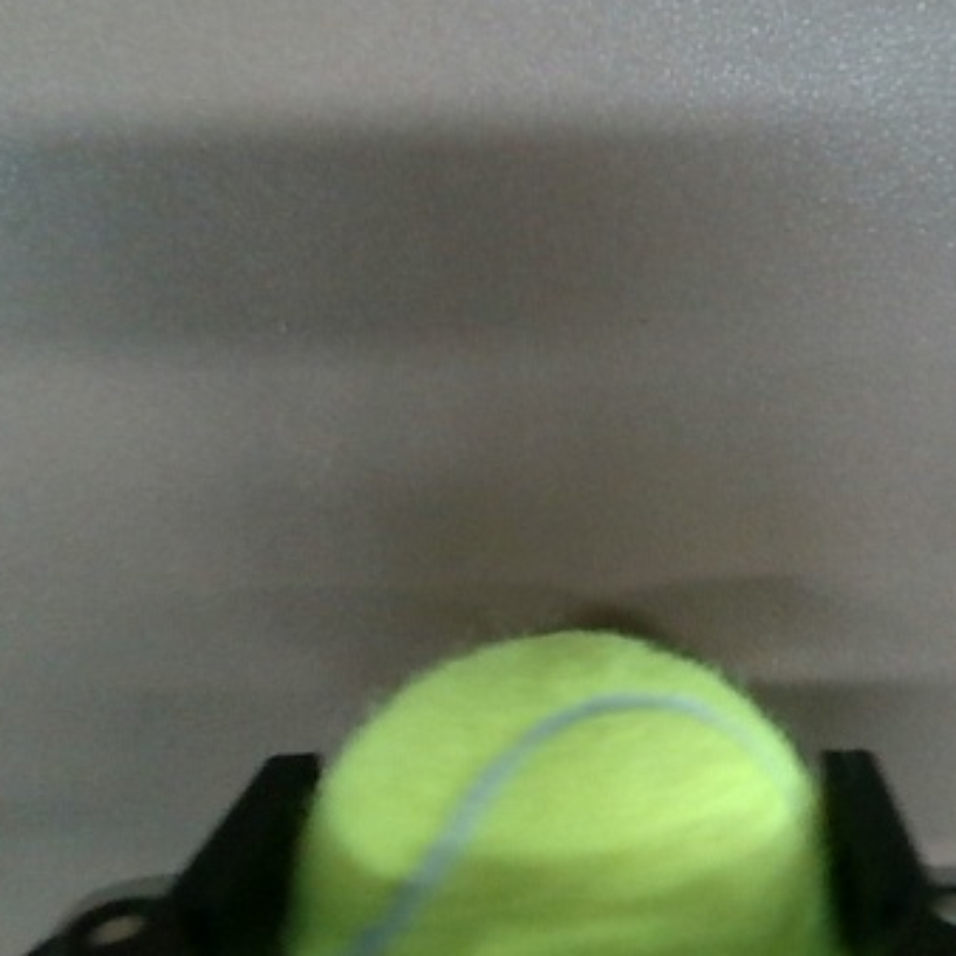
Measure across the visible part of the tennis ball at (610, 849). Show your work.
Real size ≈ 6.2 cm
Edges: (301, 849), (821, 849)
Apparent size = 821 − 301 = 520 px
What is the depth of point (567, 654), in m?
0.138
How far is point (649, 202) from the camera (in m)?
0.143
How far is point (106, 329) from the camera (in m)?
0.147
